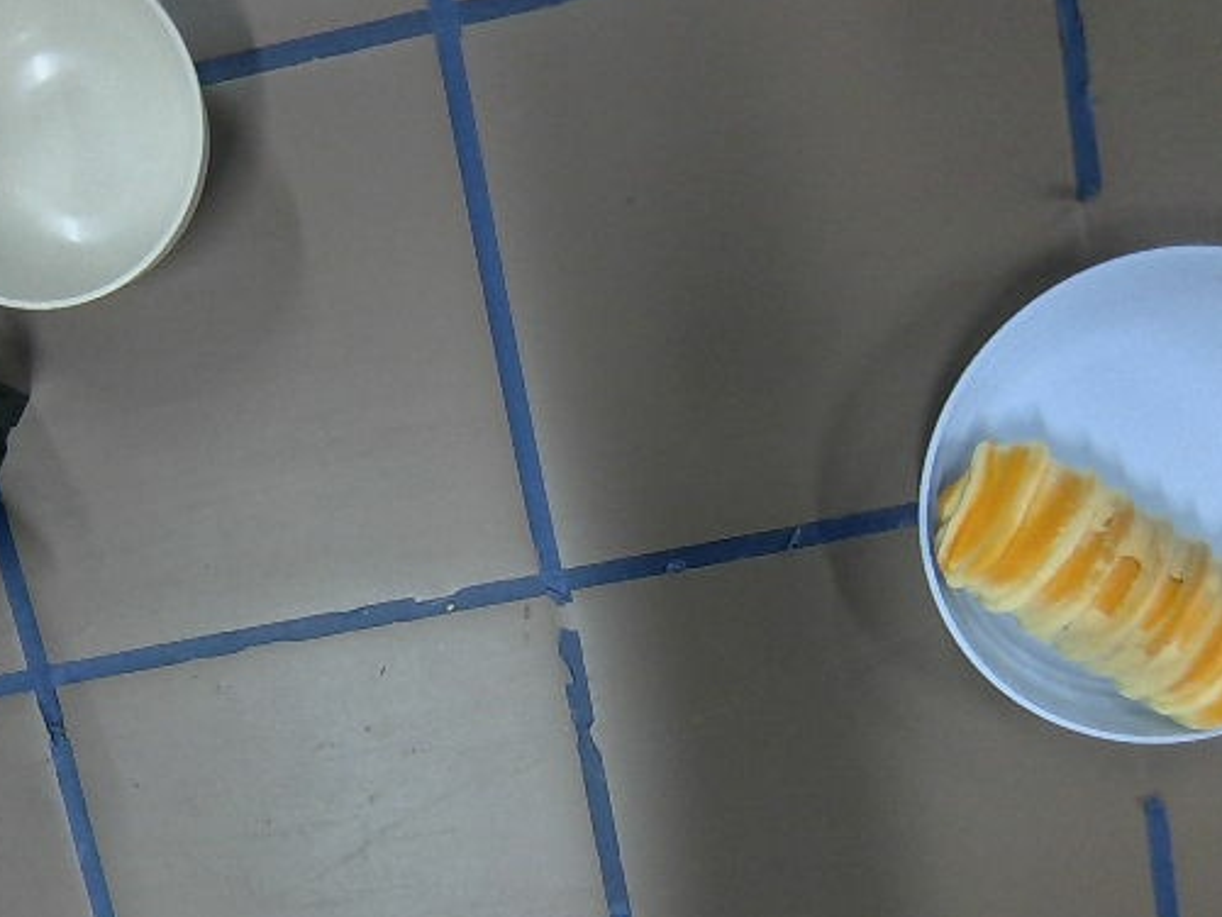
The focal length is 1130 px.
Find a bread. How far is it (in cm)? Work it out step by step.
Position in the image: (1130, 598)
Endpoints: (1064, 654), (1150, 515)
Size in the image = √((1150 − 1064)² + (654 − 515)²) = 163 px
Real size ≈ 6.3 cm
Depth = focal length × real size / size in the image = 1130 × 6.3 / 163 = 43.7 cm
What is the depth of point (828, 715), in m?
0.50
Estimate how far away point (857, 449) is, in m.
0.48
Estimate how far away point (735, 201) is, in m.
0.47
